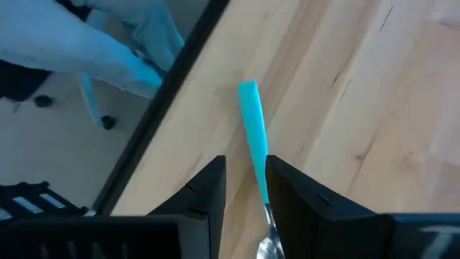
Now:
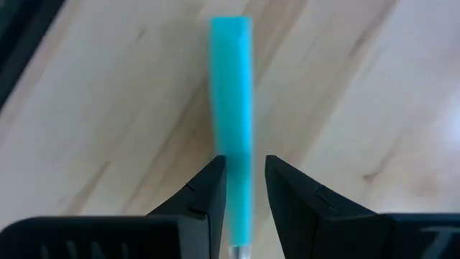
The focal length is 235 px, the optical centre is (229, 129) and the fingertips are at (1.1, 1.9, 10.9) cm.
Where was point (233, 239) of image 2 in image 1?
[263, 199]
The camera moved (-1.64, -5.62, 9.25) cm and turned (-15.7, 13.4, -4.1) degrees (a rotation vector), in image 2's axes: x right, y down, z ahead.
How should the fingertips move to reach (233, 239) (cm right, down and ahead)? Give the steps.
Match in image 1: (263, 199)
Lens distortion: small
With the camera's turn undone = (263, 199) rotated by (15.7, -13.4, 4.1) degrees = (205, 132)
Shift in y = 132 - 239 = -107 px
Pixels from centre = 132 - 129 = 3 px
Depth = (focal length * move down - pixels from centre * move ahead) / shift = (235 * (-5.62) - 3 * 9.25) / (-107) = (-1320.7 - 27.75) / (-107) = -1348.45 / (-107) = 12.6 cm
Right of the camera = (x - centre x) * depth / focal length = (233 - 229) * 12.6 / 235 = 0.2 cm
Down from the camera = (y - centre y) * depth / focal length = (239 - 129) * 12.6 / 235 = 5.9 cm
From the fingertips = (right, down, depth) - fingertips = (0.2, 5.9, 12.6) - (1.1, 1.9, 10.9) = (-0.9, 4.0, 1.7) cm
If I closed now, would that point be between the fingertips? no
